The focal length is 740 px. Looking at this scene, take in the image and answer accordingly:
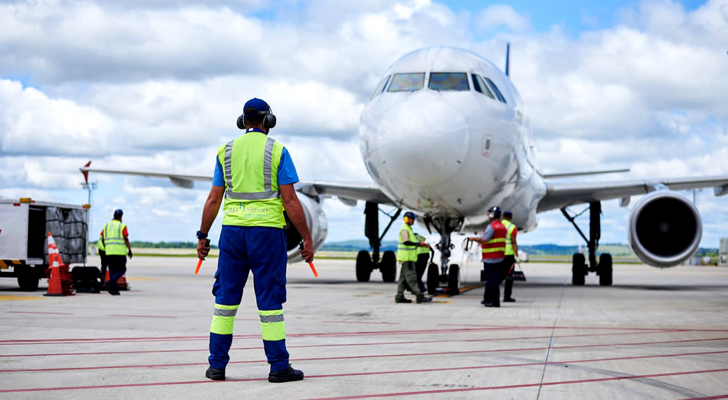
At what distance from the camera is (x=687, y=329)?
779 cm

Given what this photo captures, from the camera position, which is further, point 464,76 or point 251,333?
point 464,76

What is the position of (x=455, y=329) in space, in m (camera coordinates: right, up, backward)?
(0.95, -1.34, -7.71)

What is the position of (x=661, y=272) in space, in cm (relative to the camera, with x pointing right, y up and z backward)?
(1377, -336, -3444)

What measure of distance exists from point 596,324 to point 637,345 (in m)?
1.83

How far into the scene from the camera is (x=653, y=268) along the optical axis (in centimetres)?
4222

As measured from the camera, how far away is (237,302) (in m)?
4.75

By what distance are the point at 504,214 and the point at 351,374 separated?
8152 millimetres

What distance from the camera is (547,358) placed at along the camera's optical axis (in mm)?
5547

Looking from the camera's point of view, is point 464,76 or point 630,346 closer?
point 630,346

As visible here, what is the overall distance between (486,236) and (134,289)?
709 cm

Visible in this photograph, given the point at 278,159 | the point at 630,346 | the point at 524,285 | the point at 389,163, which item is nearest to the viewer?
the point at 278,159

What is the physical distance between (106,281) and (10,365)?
829 cm

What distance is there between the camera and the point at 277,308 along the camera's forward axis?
4664 millimetres

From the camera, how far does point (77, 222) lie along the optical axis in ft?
49.3

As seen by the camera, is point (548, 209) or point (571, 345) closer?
point (571, 345)

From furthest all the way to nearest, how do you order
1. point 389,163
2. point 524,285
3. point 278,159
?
point 524,285
point 389,163
point 278,159

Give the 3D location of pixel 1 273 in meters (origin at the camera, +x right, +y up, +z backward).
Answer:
(-6.41, -1.29, -13.14)

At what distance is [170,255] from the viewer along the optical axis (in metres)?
55.1

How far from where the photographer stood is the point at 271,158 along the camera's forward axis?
4758 mm

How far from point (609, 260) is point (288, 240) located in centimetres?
816

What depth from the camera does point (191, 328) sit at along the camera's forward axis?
7.46m

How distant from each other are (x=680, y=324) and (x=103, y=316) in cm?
651
